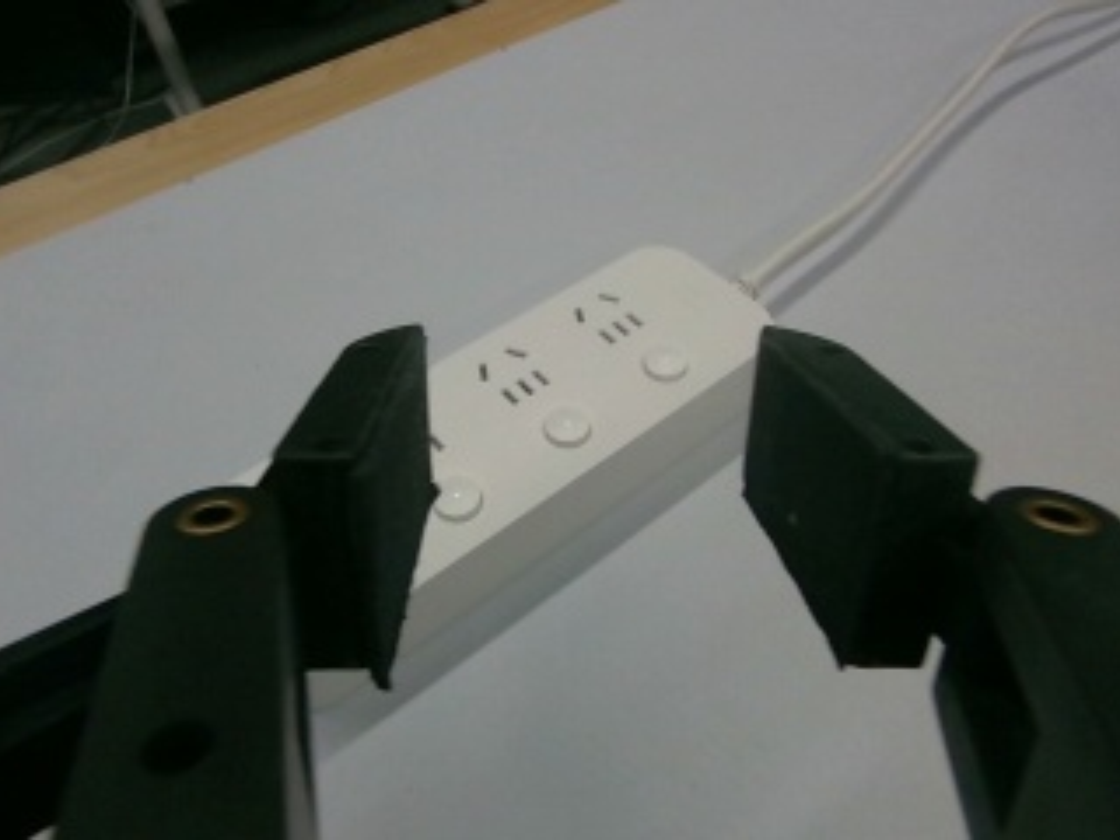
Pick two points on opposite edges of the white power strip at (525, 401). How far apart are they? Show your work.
Real size ≈ 7.4 cm
Edges: (482, 340), (605, 514)
Size in the image = √((605 − 482)² + (514 − 340)²) = 213 px
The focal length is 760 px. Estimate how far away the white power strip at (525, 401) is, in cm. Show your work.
Distance = focal length × real size ÷ size in the image = 760 × 7.4 ÷ 213 = 26.4 cm
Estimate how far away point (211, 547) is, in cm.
7.2
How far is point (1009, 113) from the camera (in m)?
0.40
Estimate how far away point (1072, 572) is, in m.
0.07
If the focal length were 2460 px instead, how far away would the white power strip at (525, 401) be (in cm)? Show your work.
Distance = focal length × real size ÷ size in the image = 2460 × 7.4 ÷ 213 = 85.5 cm
